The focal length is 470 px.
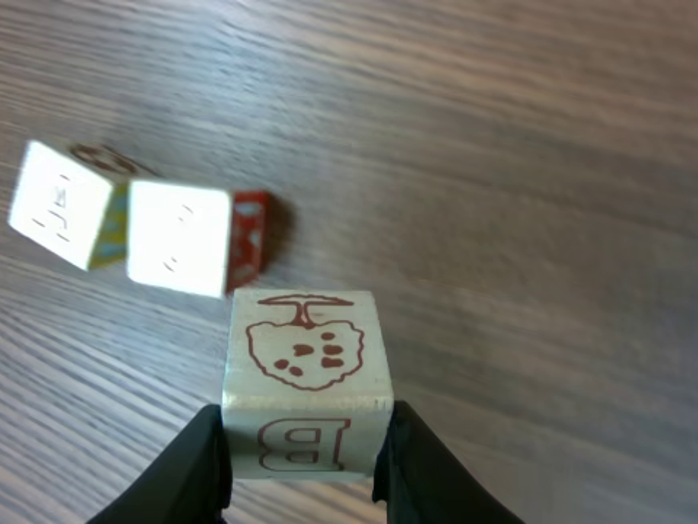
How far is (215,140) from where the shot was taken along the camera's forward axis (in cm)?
15.3

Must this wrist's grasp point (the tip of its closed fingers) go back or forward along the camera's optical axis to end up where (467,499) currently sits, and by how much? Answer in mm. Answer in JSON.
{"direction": "back", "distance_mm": 34}

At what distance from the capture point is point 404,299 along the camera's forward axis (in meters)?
0.152

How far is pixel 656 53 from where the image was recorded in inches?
5.11

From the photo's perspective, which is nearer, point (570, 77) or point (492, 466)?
point (570, 77)

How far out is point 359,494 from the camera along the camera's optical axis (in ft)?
0.548

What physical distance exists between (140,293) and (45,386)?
0.065m

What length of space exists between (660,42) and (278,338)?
12.4 cm

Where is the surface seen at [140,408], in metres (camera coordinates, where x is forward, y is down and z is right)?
(0.178, 0.057, -0.082)

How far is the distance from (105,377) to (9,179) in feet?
0.279

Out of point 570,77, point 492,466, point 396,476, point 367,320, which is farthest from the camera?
point 492,466

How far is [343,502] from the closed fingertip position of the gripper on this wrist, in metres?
0.091

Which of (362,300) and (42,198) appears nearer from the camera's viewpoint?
(362,300)

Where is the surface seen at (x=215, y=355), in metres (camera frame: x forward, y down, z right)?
(0.167, 0.034, -0.048)

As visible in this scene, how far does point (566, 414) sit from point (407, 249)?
0.070 meters

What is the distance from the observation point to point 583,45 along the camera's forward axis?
132 millimetres

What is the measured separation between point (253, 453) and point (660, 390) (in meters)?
0.121

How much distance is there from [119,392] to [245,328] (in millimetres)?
109

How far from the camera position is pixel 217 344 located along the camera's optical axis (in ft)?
0.546

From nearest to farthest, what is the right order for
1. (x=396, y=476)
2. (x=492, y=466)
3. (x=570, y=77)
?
(x=396, y=476) < (x=570, y=77) < (x=492, y=466)

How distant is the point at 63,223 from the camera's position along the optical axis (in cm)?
13.4

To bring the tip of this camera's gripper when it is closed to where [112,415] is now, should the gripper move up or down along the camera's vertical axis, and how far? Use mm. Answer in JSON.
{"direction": "down", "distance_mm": 28}

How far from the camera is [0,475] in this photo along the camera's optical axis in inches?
7.82

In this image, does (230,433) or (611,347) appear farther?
(611,347)

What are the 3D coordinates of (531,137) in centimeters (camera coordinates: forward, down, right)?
(13.8, -3.5, 5.1)

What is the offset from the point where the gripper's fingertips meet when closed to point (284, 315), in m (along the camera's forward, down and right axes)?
(0.011, -0.022, -0.005)

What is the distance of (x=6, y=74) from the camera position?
0.162 m
